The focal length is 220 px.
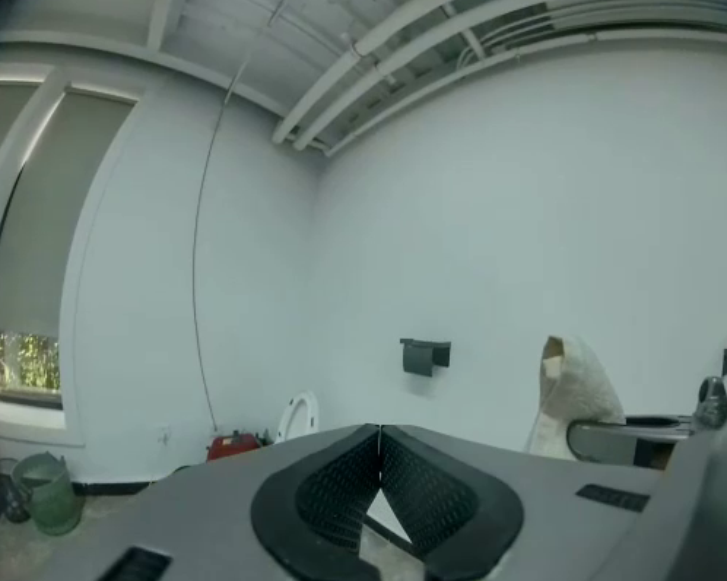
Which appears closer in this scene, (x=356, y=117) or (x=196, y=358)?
(x=196, y=358)

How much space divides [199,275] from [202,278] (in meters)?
0.026

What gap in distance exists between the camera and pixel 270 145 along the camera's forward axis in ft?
5.187

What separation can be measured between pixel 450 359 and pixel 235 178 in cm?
176.5

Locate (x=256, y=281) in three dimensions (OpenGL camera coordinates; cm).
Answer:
(-74.1, 7.4, -145.4)

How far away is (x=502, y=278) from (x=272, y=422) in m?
1.681

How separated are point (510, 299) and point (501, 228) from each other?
28.2 centimetres

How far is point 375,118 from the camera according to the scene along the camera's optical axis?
1331 mm

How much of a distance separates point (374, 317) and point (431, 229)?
1.698ft

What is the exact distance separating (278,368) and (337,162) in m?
1.685

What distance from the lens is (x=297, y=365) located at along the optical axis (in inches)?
61.38

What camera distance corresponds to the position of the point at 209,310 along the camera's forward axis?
1.238 metres

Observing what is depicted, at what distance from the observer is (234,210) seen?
4.554 ft

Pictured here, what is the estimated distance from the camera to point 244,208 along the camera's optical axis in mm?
1438

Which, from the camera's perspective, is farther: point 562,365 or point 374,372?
point 374,372

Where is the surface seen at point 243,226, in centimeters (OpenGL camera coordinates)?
(-83.5, 45.0, -142.4)

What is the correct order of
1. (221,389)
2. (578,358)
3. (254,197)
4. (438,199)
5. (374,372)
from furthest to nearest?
(254,197)
(221,389)
(374,372)
(438,199)
(578,358)

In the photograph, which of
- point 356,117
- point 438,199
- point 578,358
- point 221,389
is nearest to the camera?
point 578,358

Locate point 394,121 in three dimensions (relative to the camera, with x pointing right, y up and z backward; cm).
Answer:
(19.6, 117.0, -132.3)

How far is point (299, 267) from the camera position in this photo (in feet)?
5.513

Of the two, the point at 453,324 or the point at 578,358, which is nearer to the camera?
the point at 578,358

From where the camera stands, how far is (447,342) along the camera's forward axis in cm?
80.7

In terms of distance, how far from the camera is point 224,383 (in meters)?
1.226
